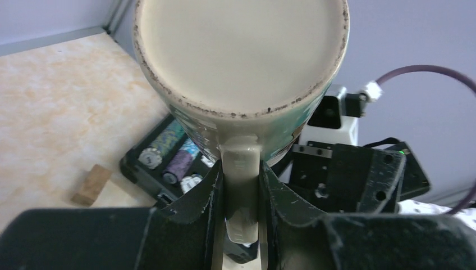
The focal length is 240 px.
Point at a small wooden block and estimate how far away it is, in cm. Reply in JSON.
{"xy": [85, 197], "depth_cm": 37.2}
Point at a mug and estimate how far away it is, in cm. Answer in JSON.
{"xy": [240, 57], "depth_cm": 7.8}
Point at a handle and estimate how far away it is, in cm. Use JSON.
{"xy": [240, 150], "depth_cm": 10.2}
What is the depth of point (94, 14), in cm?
60.5
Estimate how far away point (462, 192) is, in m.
0.710
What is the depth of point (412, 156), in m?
0.264
